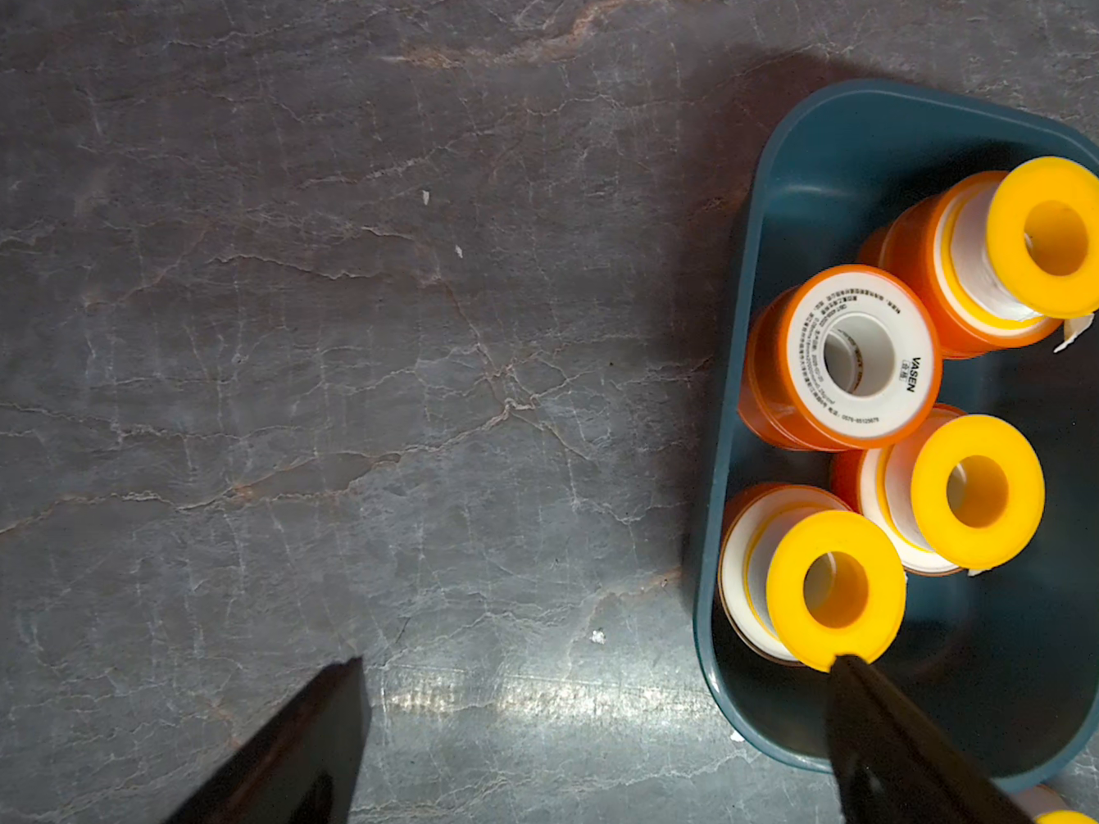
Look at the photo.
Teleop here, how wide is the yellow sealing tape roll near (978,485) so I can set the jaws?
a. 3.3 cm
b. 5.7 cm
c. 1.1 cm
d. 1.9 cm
b. 5.7 cm
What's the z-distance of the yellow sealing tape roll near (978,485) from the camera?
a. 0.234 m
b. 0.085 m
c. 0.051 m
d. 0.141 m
a. 0.234 m
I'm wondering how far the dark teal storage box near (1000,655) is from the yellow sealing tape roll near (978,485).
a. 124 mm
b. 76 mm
b. 76 mm
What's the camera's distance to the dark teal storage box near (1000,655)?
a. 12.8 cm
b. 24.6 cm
b. 24.6 cm
